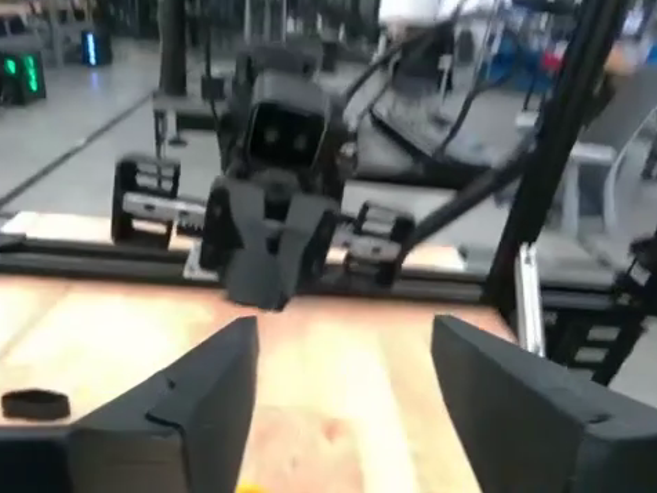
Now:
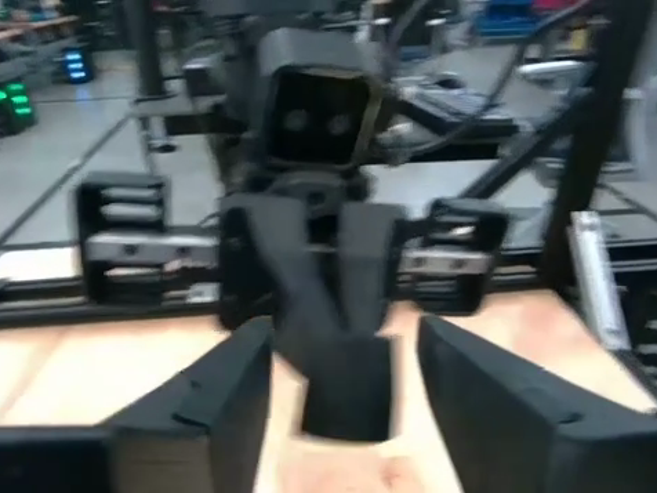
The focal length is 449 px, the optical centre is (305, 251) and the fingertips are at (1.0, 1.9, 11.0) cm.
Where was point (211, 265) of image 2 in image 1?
[200, 226]
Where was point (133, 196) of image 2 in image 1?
[155, 172]
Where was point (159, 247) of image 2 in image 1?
[168, 209]
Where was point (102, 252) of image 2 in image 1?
[130, 206]
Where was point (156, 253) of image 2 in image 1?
[166, 212]
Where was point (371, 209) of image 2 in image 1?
[312, 200]
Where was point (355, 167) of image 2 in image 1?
[313, 174]
